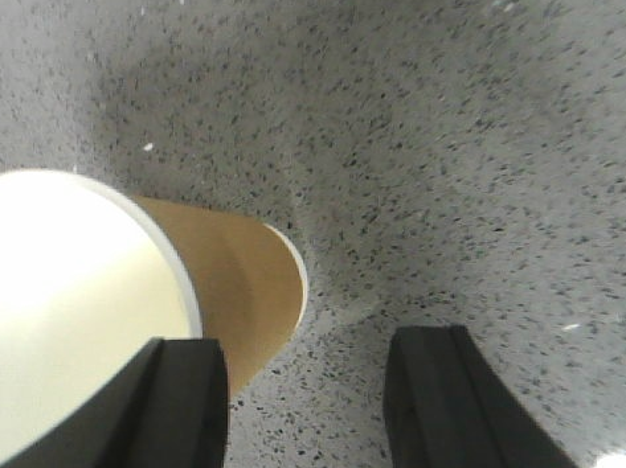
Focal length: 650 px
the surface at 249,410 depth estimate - 0.28 m.
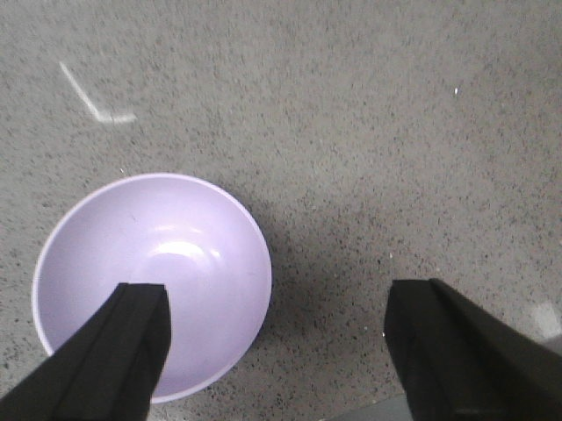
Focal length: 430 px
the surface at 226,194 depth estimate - 0.28 m.
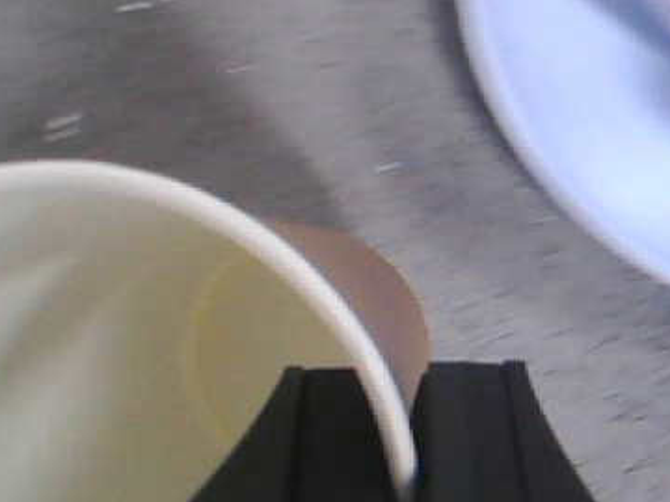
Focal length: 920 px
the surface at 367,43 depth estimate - 0.29 m.
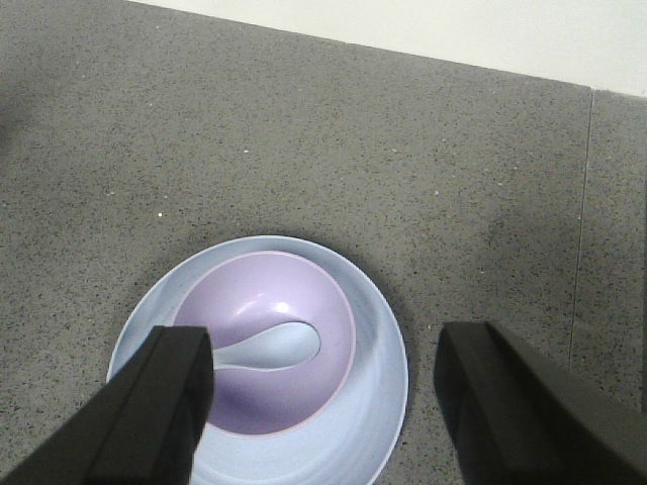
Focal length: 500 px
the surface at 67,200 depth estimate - 0.49 m.
